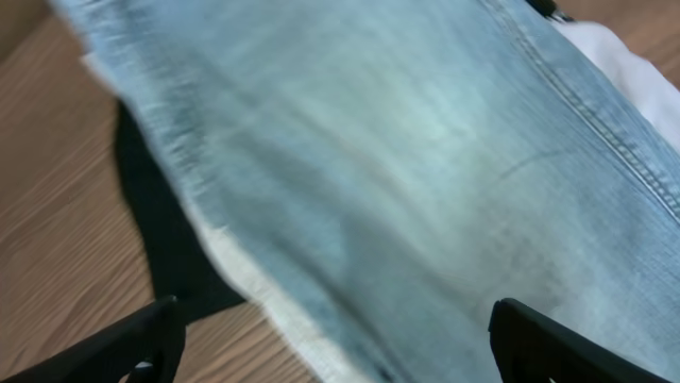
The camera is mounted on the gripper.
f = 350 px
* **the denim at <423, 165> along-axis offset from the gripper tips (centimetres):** 14
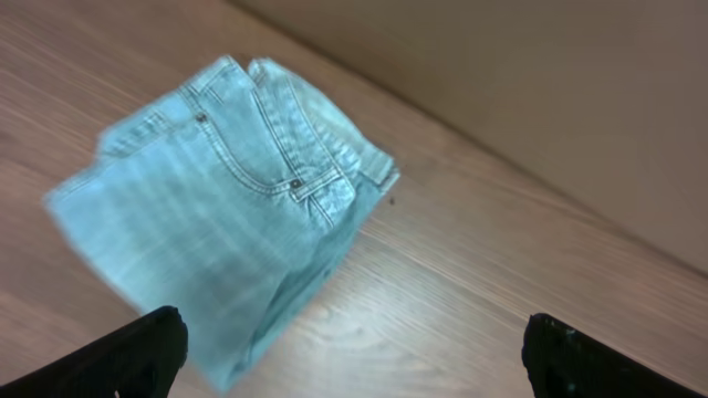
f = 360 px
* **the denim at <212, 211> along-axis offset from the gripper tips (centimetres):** 22
